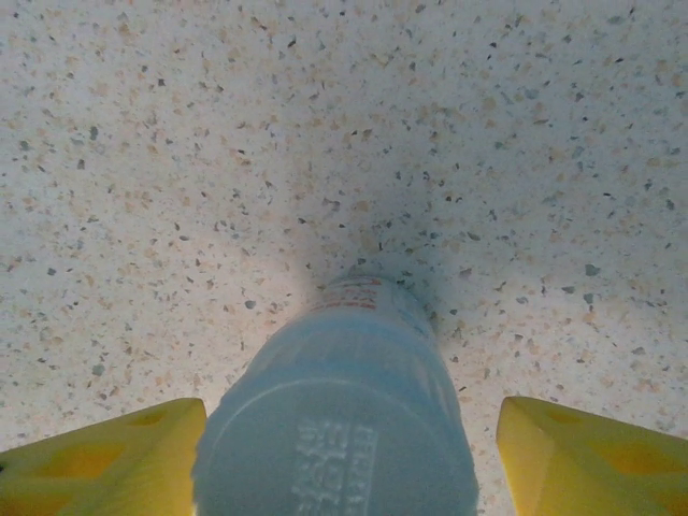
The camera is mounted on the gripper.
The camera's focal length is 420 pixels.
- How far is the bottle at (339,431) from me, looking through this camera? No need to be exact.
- Estimated at 6 centimeters.
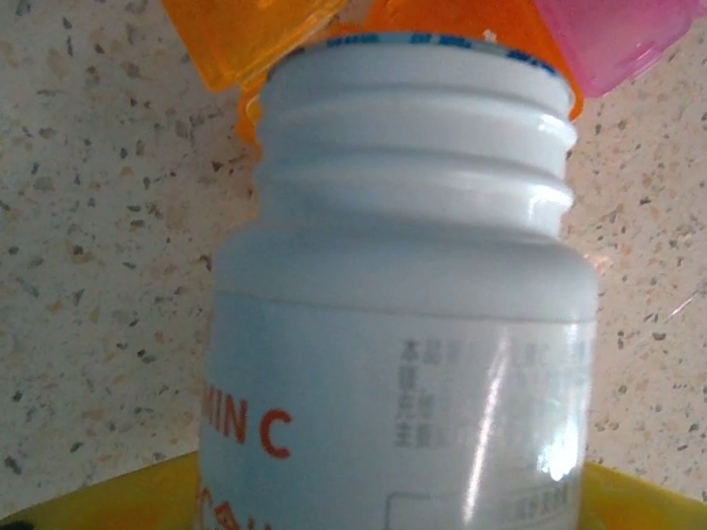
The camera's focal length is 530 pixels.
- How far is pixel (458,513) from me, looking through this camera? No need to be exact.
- Estimated at 5 centimeters.
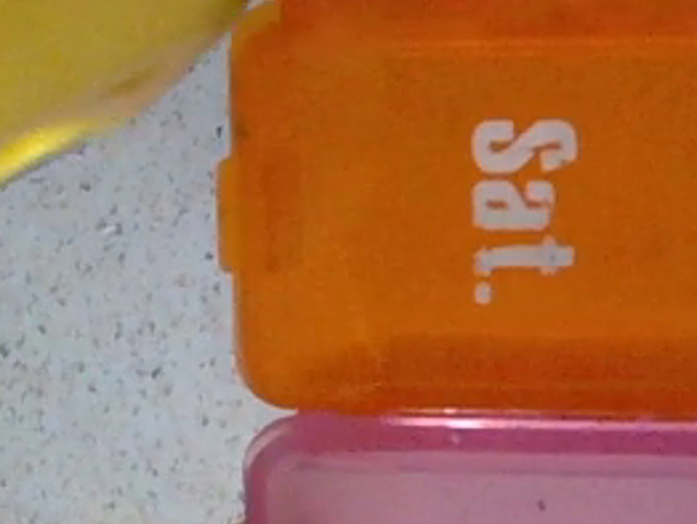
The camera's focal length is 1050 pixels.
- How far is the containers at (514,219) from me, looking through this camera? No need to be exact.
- Estimated at 7 centimeters.
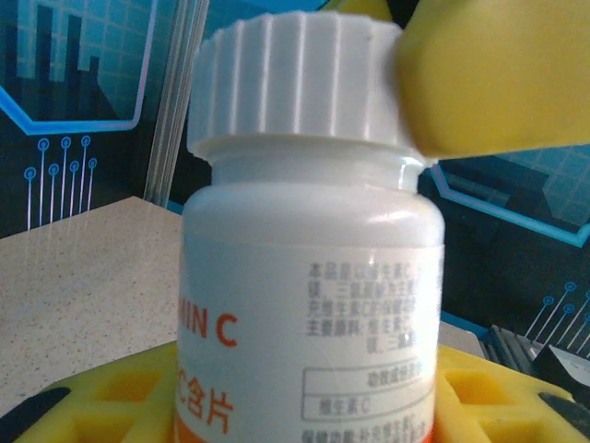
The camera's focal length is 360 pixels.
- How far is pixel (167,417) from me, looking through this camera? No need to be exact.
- Estimated at 6 centimeters.
